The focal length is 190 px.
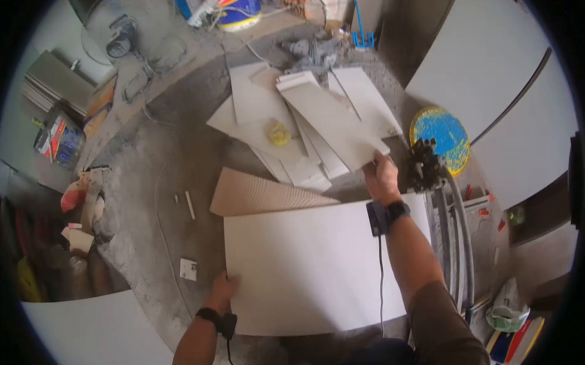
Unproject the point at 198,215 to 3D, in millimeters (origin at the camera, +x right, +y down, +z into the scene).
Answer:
(-318, 111, 592)

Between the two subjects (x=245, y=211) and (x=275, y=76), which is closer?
(x=245, y=211)

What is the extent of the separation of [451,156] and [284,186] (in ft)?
2.13

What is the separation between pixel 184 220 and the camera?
1.918 feet

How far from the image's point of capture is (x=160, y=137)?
0.69m

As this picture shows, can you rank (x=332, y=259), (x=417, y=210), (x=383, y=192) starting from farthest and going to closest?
(x=417, y=210) → (x=332, y=259) → (x=383, y=192)

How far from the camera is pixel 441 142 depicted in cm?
57.6

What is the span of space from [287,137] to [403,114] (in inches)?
19.62

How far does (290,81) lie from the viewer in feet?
2.17

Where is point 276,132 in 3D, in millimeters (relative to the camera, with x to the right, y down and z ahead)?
(-50, -161, 604)

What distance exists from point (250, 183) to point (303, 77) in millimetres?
460

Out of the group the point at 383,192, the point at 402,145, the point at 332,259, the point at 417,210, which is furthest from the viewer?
the point at 402,145

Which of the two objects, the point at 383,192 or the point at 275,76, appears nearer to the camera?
the point at 383,192

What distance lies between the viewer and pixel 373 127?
2.127 ft

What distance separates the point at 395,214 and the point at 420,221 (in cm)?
27.4

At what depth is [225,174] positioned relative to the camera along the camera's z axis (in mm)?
594

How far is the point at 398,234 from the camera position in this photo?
1.008 feet

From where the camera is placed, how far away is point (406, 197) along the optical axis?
53.9 cm

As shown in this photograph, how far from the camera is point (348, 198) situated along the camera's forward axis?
1.975 ft

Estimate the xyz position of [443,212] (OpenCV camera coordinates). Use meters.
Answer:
(0.441, 0.089, 0.431)

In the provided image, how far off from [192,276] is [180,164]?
1.366 ft

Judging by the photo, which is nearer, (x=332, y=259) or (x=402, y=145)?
(x=332, y=259)

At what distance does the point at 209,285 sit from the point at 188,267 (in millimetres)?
99
